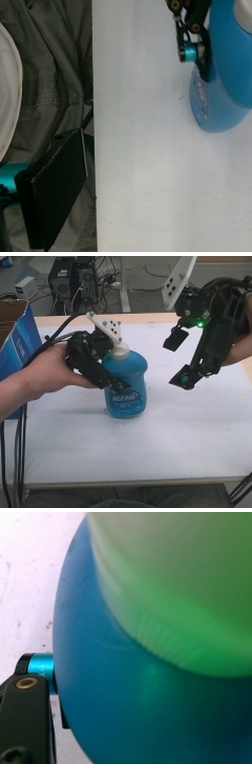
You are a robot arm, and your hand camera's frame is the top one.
| farthest of the bottle located at (x=244, y=67) and the spot at pixel (x=124, y=207) | The spot at pixel (x=124, y=207). |
| estimated 3D distance, the bottle located at (x=244, y=67) to the spot at pixel (x=90, y=39) | 30 cm. |
| the spot at pixel (x=90, y=39) vs the spot at pixel (x=128, y=139) depth delta | 7 cm. |
| range to the spot at pixel (x=69, y=234) | 35 cm. |
| the spot at pixel (x=128, y=154) depth (from camera) | 31 cm. |
| the spot at pixel (x=135, y=126) depth (from camera) | 32 cm. |
| the spot at pixel (x=69, y=234)–the spot at pixel (x=135, y=126) distance | 19 cm. |
| d(the spot at pixel (x=124, y=207), the spot at pixel (x=128, y=154)) | 7 cm. |
